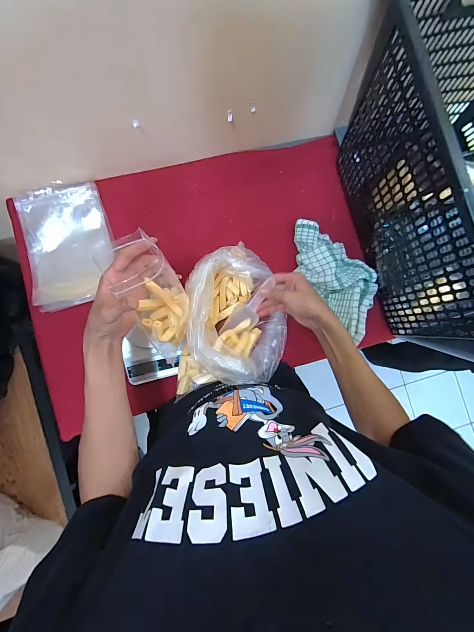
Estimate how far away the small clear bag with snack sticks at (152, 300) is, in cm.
45.7
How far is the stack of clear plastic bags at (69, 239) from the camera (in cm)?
57.0
